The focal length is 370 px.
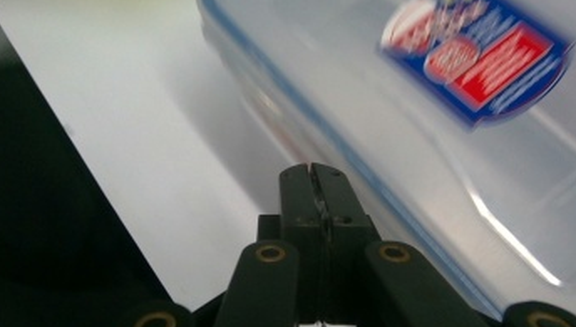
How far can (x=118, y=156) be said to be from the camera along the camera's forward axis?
0.200 metres

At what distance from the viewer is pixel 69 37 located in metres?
0.237

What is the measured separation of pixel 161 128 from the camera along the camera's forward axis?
20.7 centimetres

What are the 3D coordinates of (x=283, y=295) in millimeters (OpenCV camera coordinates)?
(-1, 22, 60)

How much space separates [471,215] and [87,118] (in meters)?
0.215

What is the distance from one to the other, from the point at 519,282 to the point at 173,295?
0.524ft

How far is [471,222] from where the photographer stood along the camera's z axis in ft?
0.576

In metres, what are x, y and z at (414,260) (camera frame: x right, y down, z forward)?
(0.024, 0.019, 0.071)

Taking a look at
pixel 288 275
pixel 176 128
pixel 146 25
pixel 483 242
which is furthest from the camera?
pixel 146 25

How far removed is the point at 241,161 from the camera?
0.196 m

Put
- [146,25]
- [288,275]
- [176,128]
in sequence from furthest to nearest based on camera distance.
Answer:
[146,25] → [176,128] → [288,275]

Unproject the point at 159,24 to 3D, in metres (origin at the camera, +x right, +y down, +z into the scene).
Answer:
(-0.084, -0.091, 0.239)

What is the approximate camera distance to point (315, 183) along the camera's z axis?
0.112 m

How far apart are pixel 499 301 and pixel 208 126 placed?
0.168 m

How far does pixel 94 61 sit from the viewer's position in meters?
0.229

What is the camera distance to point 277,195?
188 mm

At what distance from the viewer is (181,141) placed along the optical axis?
20.3cm

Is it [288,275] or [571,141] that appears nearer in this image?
[288,275]

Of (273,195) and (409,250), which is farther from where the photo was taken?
(273,195)

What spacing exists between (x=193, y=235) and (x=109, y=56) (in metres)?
0.133

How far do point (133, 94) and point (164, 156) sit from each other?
0.049 m

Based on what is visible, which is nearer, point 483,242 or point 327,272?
point 327,272

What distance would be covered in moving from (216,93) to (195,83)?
0.052 ft
